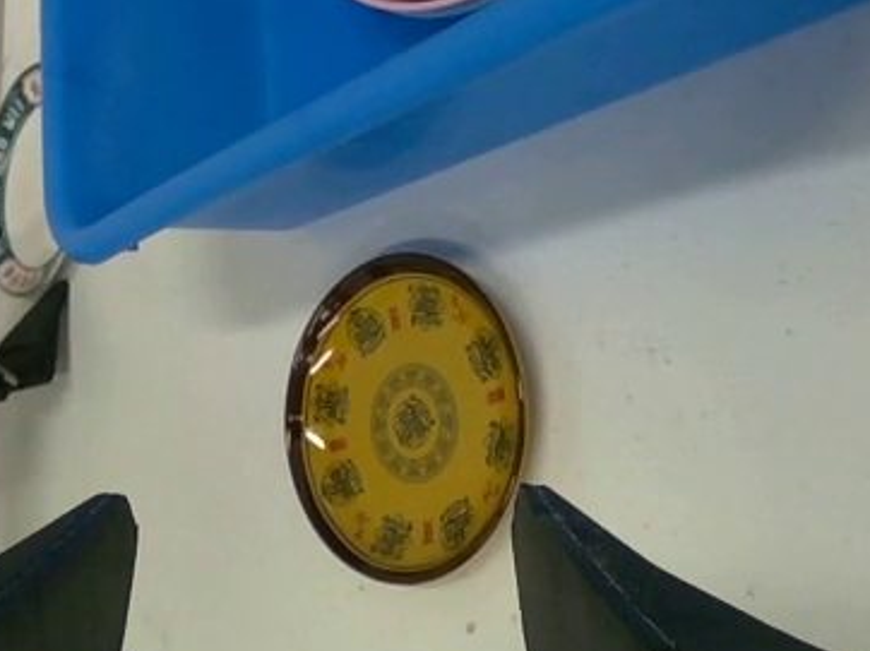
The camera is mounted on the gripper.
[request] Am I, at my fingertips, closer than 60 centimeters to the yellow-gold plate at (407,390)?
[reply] Yes
